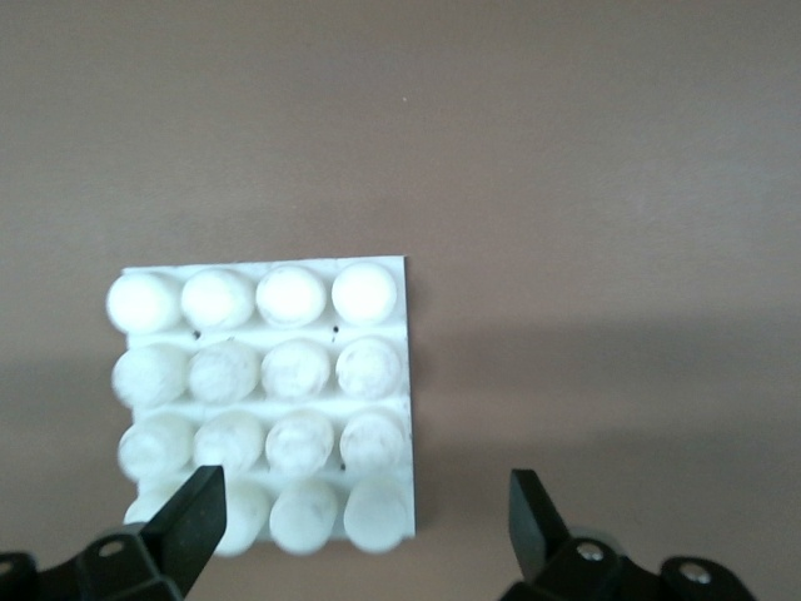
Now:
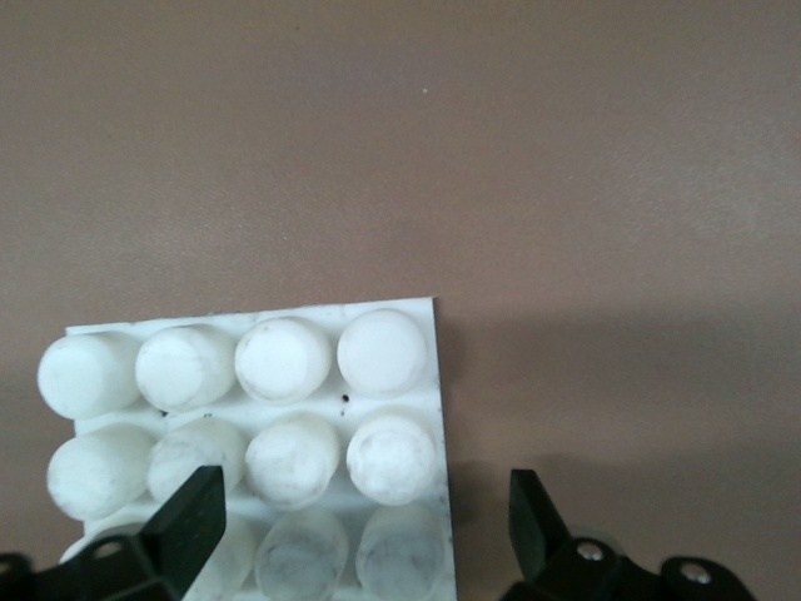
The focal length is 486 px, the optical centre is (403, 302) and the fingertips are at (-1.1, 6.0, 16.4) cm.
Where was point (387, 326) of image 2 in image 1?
[369, 273]
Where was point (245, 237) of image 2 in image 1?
[263, 205]
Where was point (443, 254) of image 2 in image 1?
[413, 224]
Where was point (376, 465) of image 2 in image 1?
[357, 372]
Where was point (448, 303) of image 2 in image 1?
[416, 261]
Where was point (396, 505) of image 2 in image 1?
[369, 401]
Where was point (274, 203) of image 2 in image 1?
[286, 180]
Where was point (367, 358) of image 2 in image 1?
[353, 296]
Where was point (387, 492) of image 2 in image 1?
[364, 393]
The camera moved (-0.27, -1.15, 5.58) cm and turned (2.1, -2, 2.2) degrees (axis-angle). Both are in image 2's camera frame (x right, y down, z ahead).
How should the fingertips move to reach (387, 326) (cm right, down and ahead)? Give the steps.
Same point in image 1: (369, 273)
Lens distortion: small
With the camera's turn undone = (369, 273) rotated by (-2.1, 2, -2.2) degrees = (385, 292)
Shift in y = 292 − 326 = -34 px
Pixels from centre = 292 − 302 = -10 px
Depth = (focal length × move down − pixels from centre × move ahead) / shift = (486 × (-1.15) − (-10) × 5.58) / (-34) = (-558.9 − (-55.8)) / (-34) = -503.1 / (-34) = 14.8 cm
Right of the camera = (x − centre x) × depth / focal length = (387 − 403) × 14.8 / 486 = -0.5 cm
Down from the camera = (y − centre y) × depth / focal length = (326 − 302) × 14.8 / 486 = 0.7 cm
From the fingertips = (right, down, depth) − fingertips = (-0.5, 0.7, 14.8) − (-1.1, 6.0, 16.4) = (0.6, -5.3, -1.6) cm
Is that point where the fingertips would close? no
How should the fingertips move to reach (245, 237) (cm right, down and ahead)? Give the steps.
Same point in image 1: (263, 205)
Lens distortion: small
With the camera's turn undone = (263, 205) rotated by (-2.1, 2, -2.2) degrees = (279, 229)
Shift in x = 279 − 245 = 34 px
Pixels from centre = 279 − 403 = -124 px
Depth = (focal length × move right − pixels from centre × move ahead) / shift = (486 × (-0.27) − (-124) × 5.58) / 34 = (-131.22 − (-691.92)) / 34 = 560.7 / 34 = 16.5 cm
Right of the camera = (x − centre x) × depth / focal length = (245 − 403) × 16.5 / 486 = -5.4 cm
Down from the camera = (y − centre y) × depth / focal length = (237 − 302) × 16.5 / 486 = -2.2 cm
From the fingertips = (right, down, depth) − fingertips = (-5.4, -2.2, 16.5) − (-1.1, 6.0, 16.4) = (-4.3, -8.2, 0.1) cm
Is that point where the fingertips would close? no
